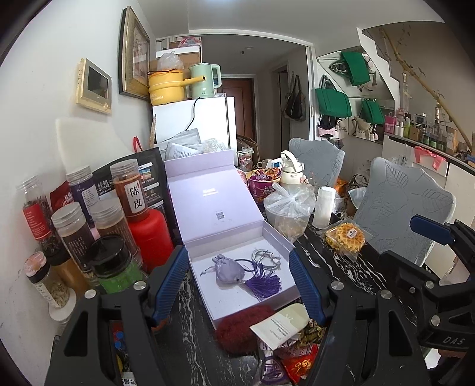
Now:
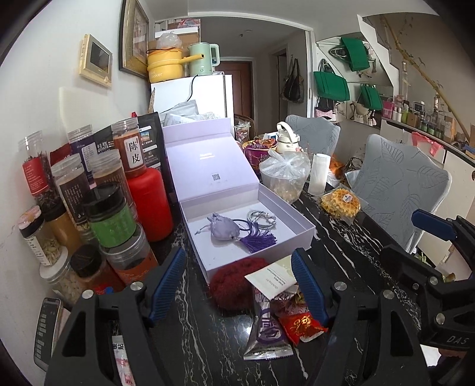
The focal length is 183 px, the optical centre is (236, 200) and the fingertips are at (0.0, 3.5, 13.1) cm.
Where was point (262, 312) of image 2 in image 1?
[265, 359]
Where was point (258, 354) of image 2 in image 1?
out of view
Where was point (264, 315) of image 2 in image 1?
[268, 361]
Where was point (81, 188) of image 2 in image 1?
[84, 240]
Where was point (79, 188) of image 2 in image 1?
[83, 240]
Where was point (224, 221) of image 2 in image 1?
[229, 264]
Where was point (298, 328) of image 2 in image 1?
[298, 370]
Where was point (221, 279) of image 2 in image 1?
[227, 328]
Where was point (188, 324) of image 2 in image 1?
[196, 364]
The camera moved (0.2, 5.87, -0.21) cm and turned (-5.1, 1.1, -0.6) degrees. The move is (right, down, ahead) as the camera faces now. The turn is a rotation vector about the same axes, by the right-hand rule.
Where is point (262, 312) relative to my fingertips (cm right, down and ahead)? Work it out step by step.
Match in image 1: (265, 359)
Lens distortion: too large to triangulate
Estimated depth ≈ 19.6 cm
Right of the camera ≈ 3.2 cm
Down from the camera ≈ 14.0 cm
From the fingertips = (right, down, depth) − fingertips = (3.2, 14.0, 19.6) − (0.0, 3.5, 13.1) = (3.2, 10.5, 6.5) cm
Between the fingers? no
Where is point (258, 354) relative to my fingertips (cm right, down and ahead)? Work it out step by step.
Match in image 1: out of view, so can't triangulate
Estimated depth ≈ 17.8 cm
Right of the camera ≈ 3.0 cm
Down from the camera ≈ 20.6 cm
From the fingertips = (right, down, depth) − fingertips = (3.0, 20.6, 17.8) − (0.0, 3.5, 13.1) = (3.0, 17.1, 4.7) cm
Between the fingers? no
